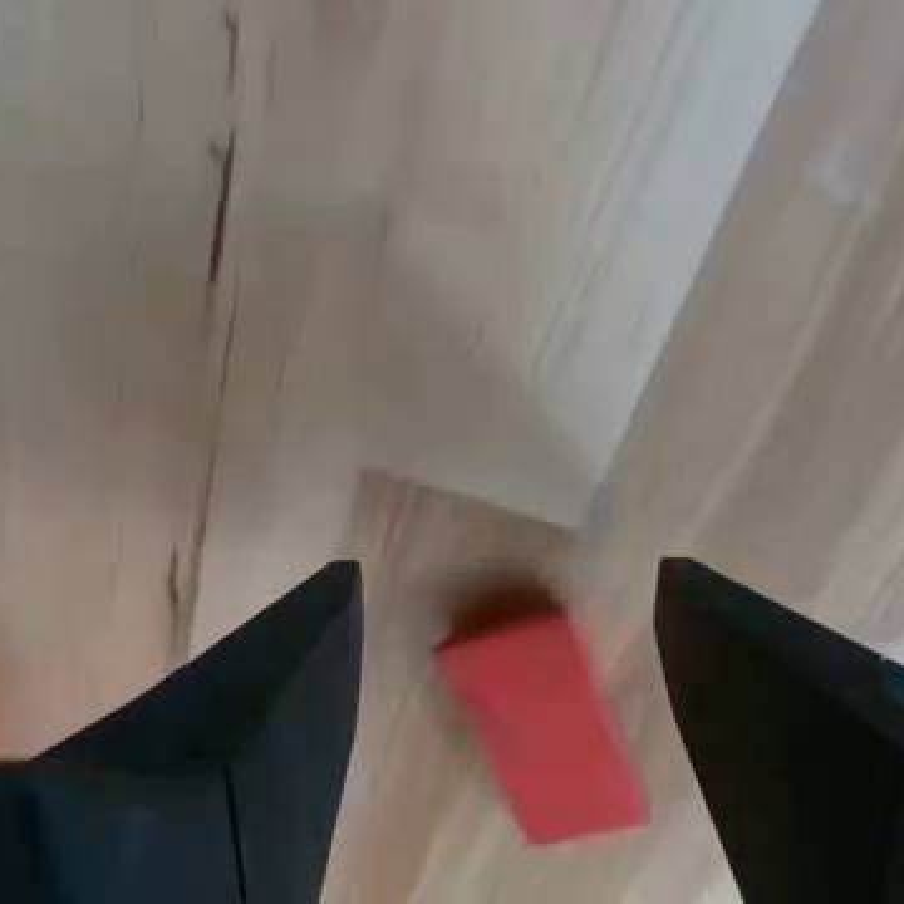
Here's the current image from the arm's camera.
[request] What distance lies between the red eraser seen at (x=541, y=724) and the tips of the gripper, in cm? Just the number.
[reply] 2.7
